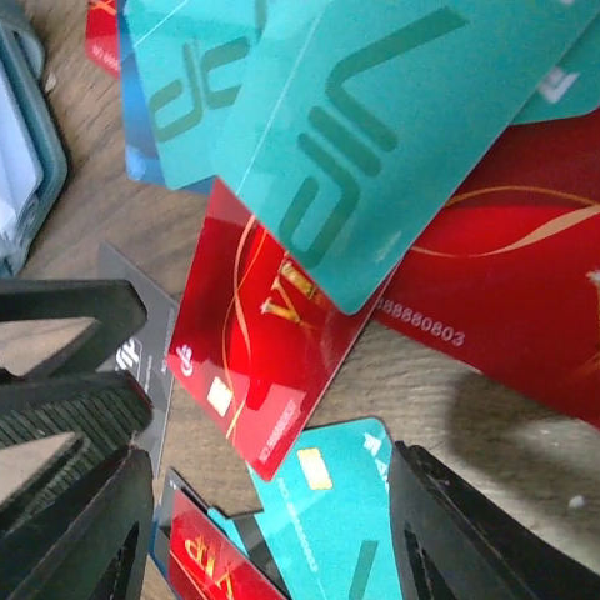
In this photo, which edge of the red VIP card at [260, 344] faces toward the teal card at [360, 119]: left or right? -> right
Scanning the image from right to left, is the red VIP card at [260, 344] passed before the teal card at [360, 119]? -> no
